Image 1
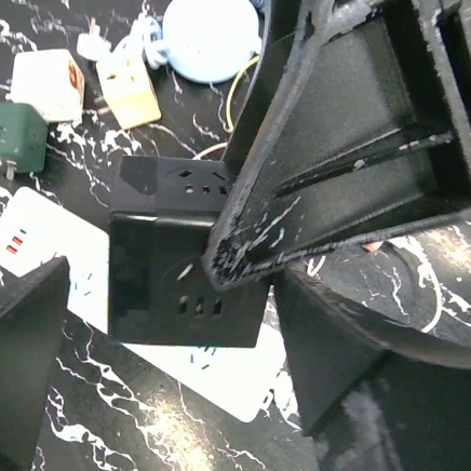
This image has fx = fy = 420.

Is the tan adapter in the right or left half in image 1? left
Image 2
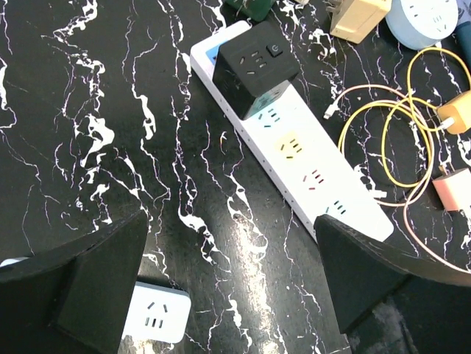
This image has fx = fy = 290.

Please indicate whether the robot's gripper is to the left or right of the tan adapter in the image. left
